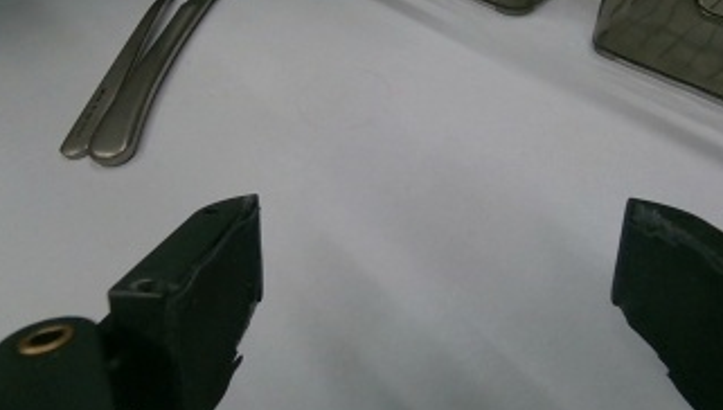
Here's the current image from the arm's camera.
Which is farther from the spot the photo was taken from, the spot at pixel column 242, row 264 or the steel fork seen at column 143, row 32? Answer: The steel fork seen at column 143, row 32
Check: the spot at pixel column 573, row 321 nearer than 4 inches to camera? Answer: No
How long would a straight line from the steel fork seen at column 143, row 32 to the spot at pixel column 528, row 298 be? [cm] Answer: Approx. 22.3 centimetres
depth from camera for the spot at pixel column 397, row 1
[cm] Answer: Approx. 24.5 centimetres
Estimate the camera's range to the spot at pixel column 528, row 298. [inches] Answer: Approx. 5.4 inches
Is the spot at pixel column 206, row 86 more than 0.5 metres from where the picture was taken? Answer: No
